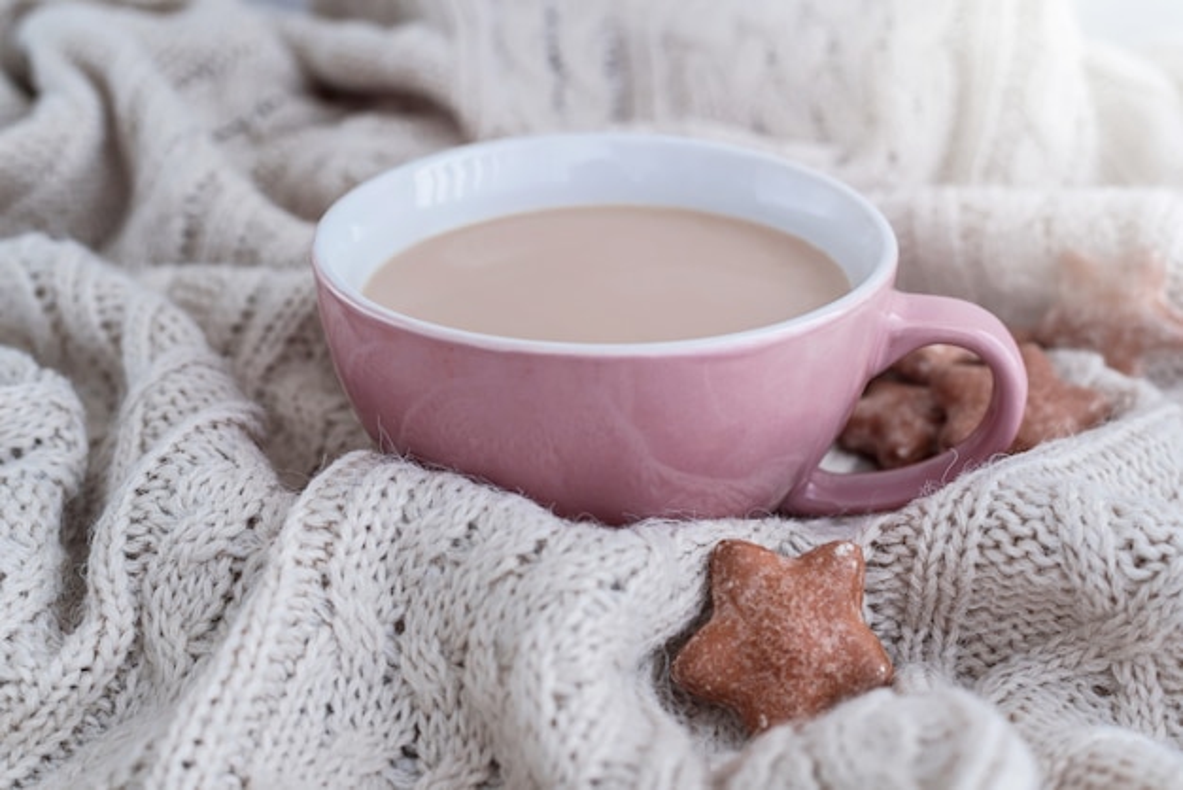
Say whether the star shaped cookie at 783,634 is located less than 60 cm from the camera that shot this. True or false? true
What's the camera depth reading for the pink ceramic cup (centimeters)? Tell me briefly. About 33.8 cm from the camera.
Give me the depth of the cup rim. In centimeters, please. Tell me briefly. Depth: 33.5 cm.
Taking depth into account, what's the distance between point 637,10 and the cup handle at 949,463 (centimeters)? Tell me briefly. Looks like 20.4 cm.
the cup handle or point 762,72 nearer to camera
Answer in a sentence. The cup handle is nearer the lens.
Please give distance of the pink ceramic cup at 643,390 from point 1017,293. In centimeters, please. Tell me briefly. About 15.3 cm, straight-line.
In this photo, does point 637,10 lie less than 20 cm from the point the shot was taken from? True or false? false
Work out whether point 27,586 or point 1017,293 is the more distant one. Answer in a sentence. The more distant is point 1017,293.
